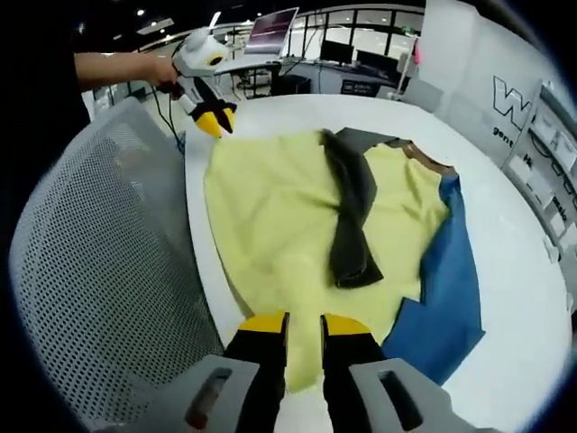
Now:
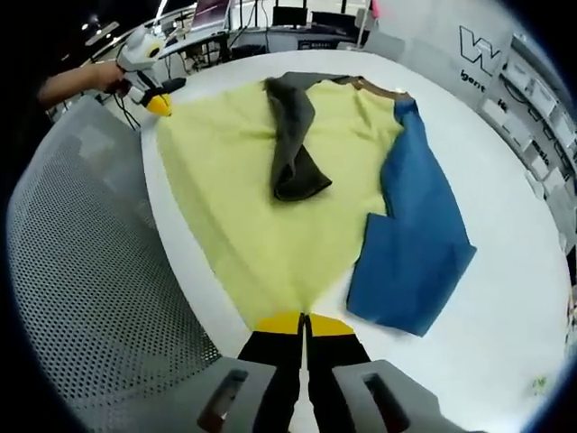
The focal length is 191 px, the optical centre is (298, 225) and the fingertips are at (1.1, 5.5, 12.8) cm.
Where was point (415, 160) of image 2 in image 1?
[453, 247]
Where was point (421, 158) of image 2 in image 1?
[459, 245]
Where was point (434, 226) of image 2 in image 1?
[455, 310]
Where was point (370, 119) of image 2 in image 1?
[421, 197]
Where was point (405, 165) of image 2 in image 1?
[445, 255]
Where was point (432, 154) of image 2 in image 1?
[468, 240]
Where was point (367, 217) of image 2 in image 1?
[402, 301]
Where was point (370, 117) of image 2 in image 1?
[421, 195]
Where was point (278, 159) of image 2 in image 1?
[342, 245]
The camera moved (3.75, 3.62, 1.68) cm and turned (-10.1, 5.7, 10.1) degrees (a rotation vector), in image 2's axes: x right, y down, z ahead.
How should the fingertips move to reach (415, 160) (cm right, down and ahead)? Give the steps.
Same point in image 1: (453, 247)
Lens distortion: too large to triangulate
Depth by eye ~ 17.8 cm
Right of the camera ~ 13.1 cm
Down from the camera ~ -7.4 cm
Offset = (right, down, depth) - fingertips = (13.1, -7.4, 17.8) - (1.1, 5.5, 12.8) = (12.0, -12.9, 5.0) cm
If I closed now, would that point be between the fingertips? no
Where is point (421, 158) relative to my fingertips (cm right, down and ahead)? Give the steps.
Same point in image 1: (459, 245)
Lens distortion: too large to triangulate
Depth by eye ~ 18.8 cm
Right of the camera ~ 15.0 cm
Down from the camera ~ -8.2 cm
Offset = (right, down, depth) - fingertips = (15.0, -8.2, 18.8) - (1.1, 5.5, 12.8) = (13.9, -13.7, 6.0) cm
If I closed now, would that point be between the fingertips? no
